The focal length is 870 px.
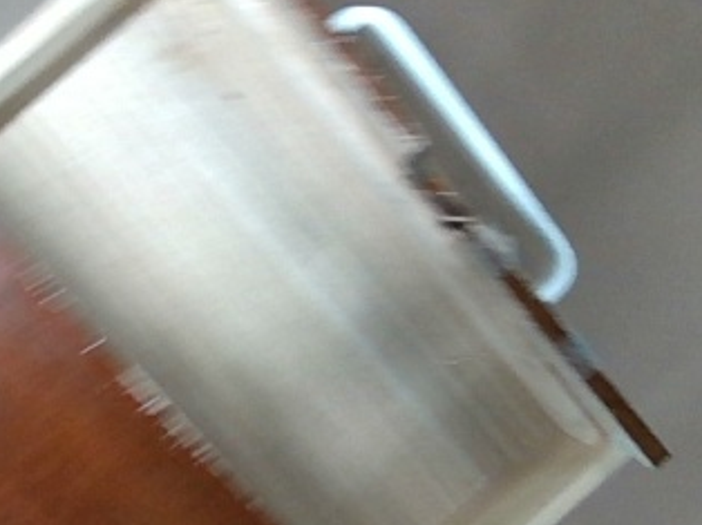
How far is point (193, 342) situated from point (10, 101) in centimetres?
14.2

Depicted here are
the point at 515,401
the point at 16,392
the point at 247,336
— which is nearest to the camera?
the point at 16,392

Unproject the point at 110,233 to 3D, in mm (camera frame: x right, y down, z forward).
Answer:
(-115, -14, 404)

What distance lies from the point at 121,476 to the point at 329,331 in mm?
141

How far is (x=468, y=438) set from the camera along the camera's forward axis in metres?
0.458

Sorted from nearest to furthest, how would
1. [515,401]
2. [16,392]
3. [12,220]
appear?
[16,392], [12,220], [515,401]

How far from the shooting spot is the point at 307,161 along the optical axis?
16.66 inches

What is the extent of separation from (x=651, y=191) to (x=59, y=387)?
1.363 feet

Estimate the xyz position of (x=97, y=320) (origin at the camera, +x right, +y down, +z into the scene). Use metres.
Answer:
(-0.122, 0.028, 0.406)

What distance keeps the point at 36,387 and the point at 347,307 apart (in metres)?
0.168

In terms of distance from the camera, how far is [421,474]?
0.454 meters

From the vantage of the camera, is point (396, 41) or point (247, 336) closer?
point (396, 41)

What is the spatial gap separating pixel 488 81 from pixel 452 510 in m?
0.262

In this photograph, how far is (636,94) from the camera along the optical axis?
0.576 metres

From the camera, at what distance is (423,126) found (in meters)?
0.435

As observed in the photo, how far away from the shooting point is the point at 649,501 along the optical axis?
615 mm

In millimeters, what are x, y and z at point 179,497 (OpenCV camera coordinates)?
(-67, 93, 333)

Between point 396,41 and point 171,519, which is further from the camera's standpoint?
point 396,41

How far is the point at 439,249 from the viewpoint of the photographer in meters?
0.418

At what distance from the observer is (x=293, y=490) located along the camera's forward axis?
439 mm

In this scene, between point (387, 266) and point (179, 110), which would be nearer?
point (179, 110)

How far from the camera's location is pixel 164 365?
1.367 feet
